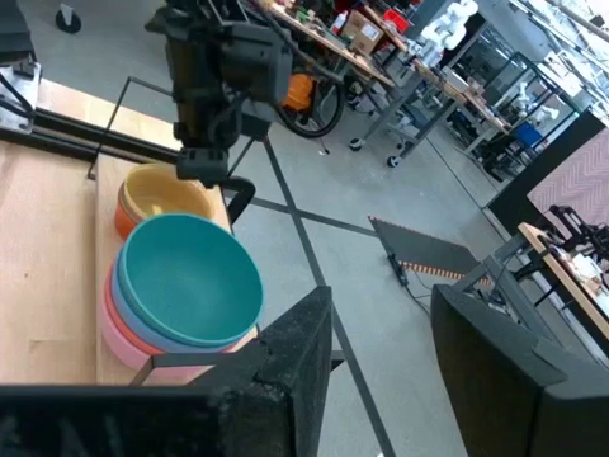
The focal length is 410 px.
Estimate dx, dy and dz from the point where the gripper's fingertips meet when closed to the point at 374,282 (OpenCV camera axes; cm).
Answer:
(42.3, 31.6, 242.9)

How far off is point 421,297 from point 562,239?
967mm

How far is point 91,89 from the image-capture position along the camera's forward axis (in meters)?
2.22

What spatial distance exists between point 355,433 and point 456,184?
4041 millimetres

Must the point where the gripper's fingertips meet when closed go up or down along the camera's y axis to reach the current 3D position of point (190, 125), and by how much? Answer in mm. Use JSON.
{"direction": "up", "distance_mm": 137}

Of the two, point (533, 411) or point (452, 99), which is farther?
point (452, 99)

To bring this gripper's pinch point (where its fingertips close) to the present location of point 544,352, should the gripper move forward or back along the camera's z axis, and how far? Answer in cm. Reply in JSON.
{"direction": "back", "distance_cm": 4.3}

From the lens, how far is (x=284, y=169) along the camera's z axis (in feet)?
9.40

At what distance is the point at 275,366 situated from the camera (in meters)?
0.06

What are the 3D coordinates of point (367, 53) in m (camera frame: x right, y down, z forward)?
(0.541, -1.483, 3.476)

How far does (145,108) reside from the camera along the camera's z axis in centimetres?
238.2

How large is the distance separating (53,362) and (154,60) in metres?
2.76

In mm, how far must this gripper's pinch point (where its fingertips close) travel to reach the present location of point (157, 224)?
363

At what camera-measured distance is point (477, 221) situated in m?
4.59

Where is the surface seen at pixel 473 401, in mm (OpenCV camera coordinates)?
(33, 34, 77)

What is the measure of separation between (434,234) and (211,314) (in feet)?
11.11

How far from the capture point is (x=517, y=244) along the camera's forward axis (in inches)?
95.74

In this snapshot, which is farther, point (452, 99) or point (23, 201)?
point (452, 99)

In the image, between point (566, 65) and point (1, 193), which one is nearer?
point (1, 193)

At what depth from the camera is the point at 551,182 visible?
4.45m

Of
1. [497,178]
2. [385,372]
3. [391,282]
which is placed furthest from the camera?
[497,178]

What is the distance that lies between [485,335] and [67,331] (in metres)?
0.51

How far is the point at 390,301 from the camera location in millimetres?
2484

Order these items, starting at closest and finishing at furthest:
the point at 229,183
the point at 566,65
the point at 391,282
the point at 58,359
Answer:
the point at 58,359 < the point at 229,183 < the point at 391,282 < the point at 566,65

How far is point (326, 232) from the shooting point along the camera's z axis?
2.61 m

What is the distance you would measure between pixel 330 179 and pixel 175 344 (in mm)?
2844

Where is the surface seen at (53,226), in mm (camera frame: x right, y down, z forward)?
(-320, -2, 556)
